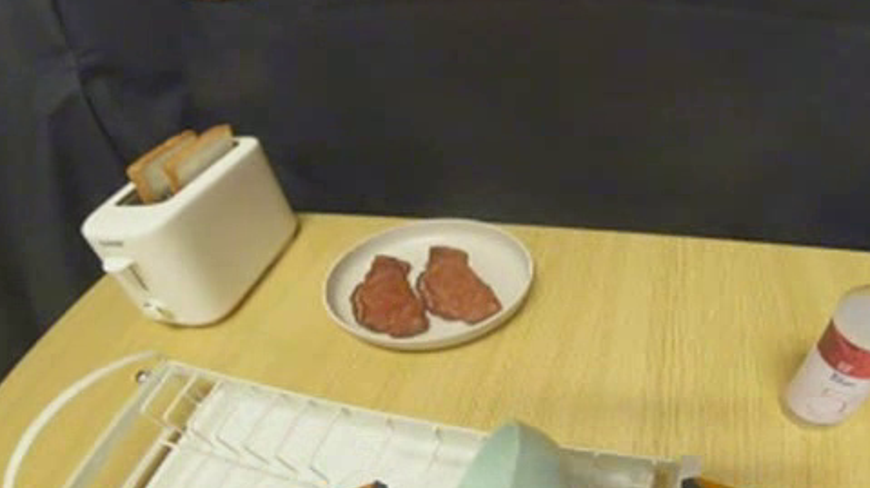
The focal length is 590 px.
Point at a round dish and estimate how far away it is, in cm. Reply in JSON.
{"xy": [496, 251], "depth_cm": 56.9}
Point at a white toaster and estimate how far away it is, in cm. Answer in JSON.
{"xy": [189, 245], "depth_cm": 47.8}
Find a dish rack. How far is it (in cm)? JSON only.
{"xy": [222, 450], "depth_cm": 41.3}
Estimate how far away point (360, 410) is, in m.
0.422
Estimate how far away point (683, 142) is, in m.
0.544
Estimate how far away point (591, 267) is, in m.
0.564
